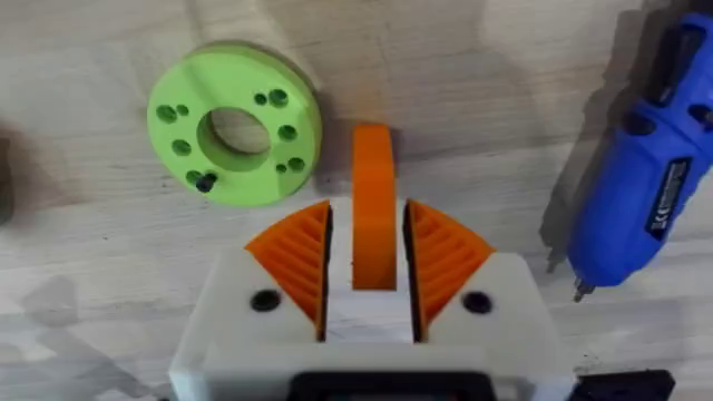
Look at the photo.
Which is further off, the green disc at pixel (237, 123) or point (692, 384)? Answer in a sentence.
My answer is point (692, 384).
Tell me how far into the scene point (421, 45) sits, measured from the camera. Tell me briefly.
About 20.6 centimetres from the camera.
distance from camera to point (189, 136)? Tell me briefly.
21.1 centimetres or so.
